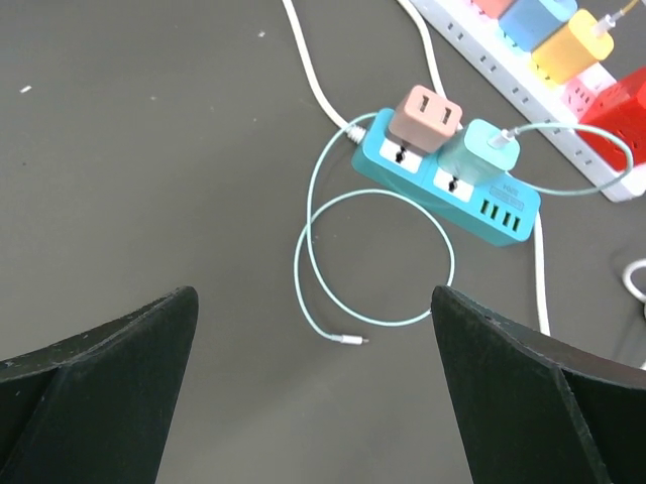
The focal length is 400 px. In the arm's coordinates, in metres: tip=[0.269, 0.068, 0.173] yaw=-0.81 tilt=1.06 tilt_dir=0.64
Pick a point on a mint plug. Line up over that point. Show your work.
Mint plug: at (481, 151)
Going straight down, the gripper lands at: (269, 307)
Error right in the image ≈ 0.139 m
Error up in the image ≈ 0.109 m
Image right, in the arm's axes = (cos(yaw), sin(yaw)) = (cos(-0.81), sin(-0.81)) = (0.689, -0.724)
Image up, in the arm's axes = (-sin(yaw), cos(yaw)) = (0.724, 0.689)
Move = error right · image right + error up · image up = 0.139 · (0.689, -0.724) + 0.109 · (0.724, 0.689) = (0.175, -0.026) m
Goal = tip + move = (0.269, 0.068) + (0.175, -0.026) = (0.444, 0.042) m
Distance to move = √(0.175² + (-0.026)²) = 0.177 m
Lined up before moving (within 0.02 m)? 0.177 ≥ 0.02, so no
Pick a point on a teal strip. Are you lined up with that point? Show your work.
Teal strip: at (444, 184)
Going straight down, the gripper lands at: (269, 307)
Error right in the image ≈ 0.133 m
Error up in the image ≈ 0.098 m
Image right, in the arm's axes = (cos(yaw), sin(yaw)) = (cos(-0.81), sin(-0.81)) = (0.689, -0.724)
Image up, in the arm's axes = (-sin(yaw), cos(yaw)) = (0.724, 0.689)
Move = error right · image right + error up · image up = 0.133 · (0.689, -0.724) + 0.098 · (0.724, 0.689) = (0.163, -0.029) m
Goal = tip + move = (0.269, 0.068) + (0.163, -0.029) = (0.432, 0.039) m
Distance to move = √(0.163² + (-0.029)²) = 0.166 m
Lined up (within 0.02 m)? 0.166 ≥ 0.02, so no
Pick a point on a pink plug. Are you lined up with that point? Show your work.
Pink plug: at (426, 118)
Going straight down, the gripper lands at: (269, 307)
Error right in the image ≈ 0.095 m
Error up in the image ≈ 0.128 m
Image right, in the arm's axes = (cos(yaw), sin(yaw)) = (cos(-0.81), sin(-0.81)) = (0.689, -0.724)
Image up, in the arm's axes = (-sin(yaw), cos(yaw)) = (0.724, 0.689)
Move = error right · image right + error up · image up = 0.095 · (0.689, -0.724) + 0.128 · (0.724, 0.689) = (0.158, 0.019) m
Goal = tip + move = (0.269, 0.068) + (0.158, 0.019) = (0.427, 0.087) m
Distance to move = √(0.158² + 0.019²) = 0.159 m
Lined up (within 0.02 m)? 0.159 ≥ 0.02, so no
